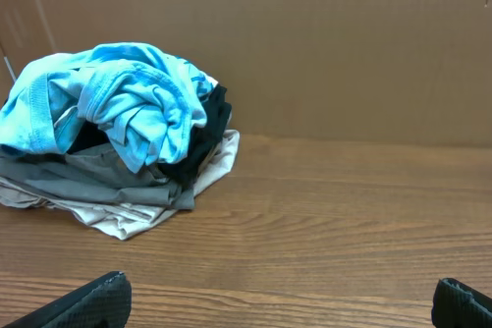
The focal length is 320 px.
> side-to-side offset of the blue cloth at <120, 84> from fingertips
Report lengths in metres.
left by 0.166
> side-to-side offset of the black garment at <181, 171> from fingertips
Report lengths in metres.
left by 0.118
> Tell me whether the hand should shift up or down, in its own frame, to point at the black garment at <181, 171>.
down
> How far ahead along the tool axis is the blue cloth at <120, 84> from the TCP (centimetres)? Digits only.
25.9
